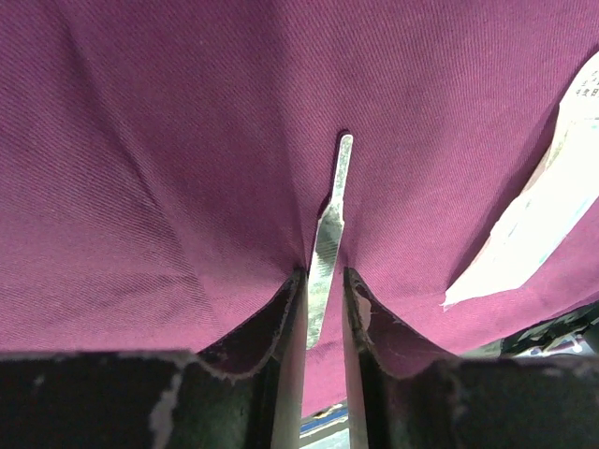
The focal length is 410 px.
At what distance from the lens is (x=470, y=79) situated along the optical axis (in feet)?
0.325

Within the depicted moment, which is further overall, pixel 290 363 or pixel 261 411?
pixel 290 363

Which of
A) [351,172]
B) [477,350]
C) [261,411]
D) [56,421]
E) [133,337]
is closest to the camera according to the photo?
[56,421]

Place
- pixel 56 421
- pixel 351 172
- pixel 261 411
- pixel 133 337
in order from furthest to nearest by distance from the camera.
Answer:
1. pixel 133 337
2. pixel 351 172
3. pixel 261 411
4. pixel 56 421

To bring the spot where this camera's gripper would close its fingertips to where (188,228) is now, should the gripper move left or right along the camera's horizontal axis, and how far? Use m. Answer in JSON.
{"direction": "left", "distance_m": 0.038}

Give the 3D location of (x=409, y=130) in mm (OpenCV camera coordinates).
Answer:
(29, -25, 106)

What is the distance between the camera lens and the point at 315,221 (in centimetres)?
12.3

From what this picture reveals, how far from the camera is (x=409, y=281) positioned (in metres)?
0.174

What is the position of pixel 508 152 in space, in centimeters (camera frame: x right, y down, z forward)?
(6.9, -2.4, 12.8)

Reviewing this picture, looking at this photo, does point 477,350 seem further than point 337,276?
Yes

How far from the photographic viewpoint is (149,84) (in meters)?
0.077

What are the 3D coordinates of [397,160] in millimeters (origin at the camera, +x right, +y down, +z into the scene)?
(28, -18, 114)

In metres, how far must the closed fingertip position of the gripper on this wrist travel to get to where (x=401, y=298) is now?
0.055

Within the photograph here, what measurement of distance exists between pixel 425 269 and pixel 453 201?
0.042m

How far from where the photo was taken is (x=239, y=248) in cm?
12.0

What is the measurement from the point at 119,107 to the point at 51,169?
0.78 inches

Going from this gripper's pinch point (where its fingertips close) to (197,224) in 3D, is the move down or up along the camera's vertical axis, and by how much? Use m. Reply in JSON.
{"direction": "up", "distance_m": 0.019}

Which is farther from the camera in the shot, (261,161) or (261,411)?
(261,161)

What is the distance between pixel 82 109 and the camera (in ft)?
0.252

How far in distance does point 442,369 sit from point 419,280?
0.149m

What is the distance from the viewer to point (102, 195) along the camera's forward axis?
0.301 ft

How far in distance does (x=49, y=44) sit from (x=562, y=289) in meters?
0.289

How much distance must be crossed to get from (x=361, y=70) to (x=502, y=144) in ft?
0.204

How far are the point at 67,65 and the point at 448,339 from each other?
24.7 cm

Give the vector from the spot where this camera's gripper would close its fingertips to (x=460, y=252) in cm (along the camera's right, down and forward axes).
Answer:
(6.1, -0.7, 2.0)

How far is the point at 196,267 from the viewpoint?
0.397ft

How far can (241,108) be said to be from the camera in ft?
0.286
